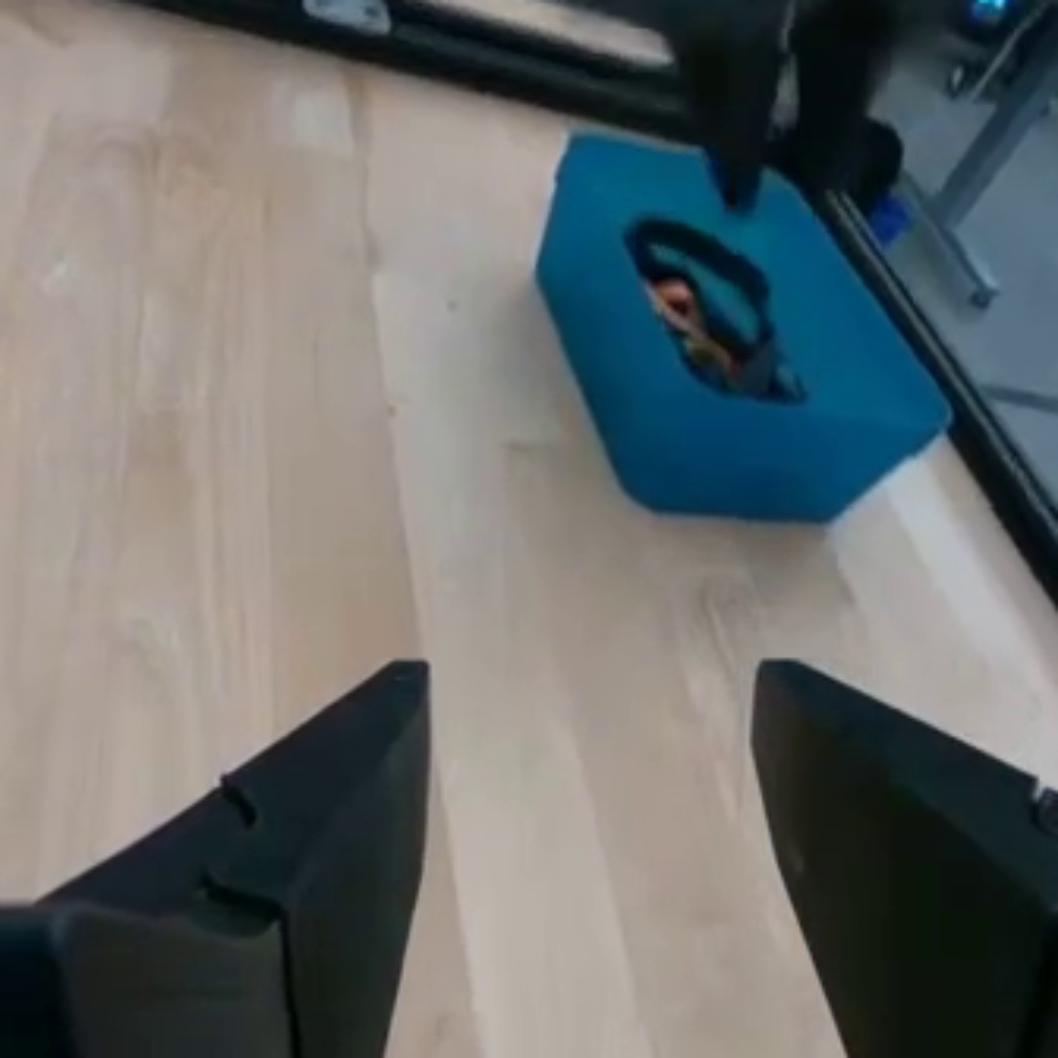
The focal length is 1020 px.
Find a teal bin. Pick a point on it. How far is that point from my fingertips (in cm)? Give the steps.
Where the fingertips would meet: pixel (589, 699), depth ≈ 10.9 cm
Teal bin: pixel (754, 445), depth ≈ 37.8 cm
Ahead = object depth - fingertip depth = 37.8 - 10.9 = 26.9 cm
Right of the fingertips ≈ 8.7 cm
Down from the fingertips ≈ -4.8 cm
Straight-line distance = √(ahead² + right² + down²) = √(26.9² + 8.7² + (-4.8)²) = 28.7 cm
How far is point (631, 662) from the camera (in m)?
0.346
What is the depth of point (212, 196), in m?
0.452
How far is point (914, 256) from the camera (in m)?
2.843
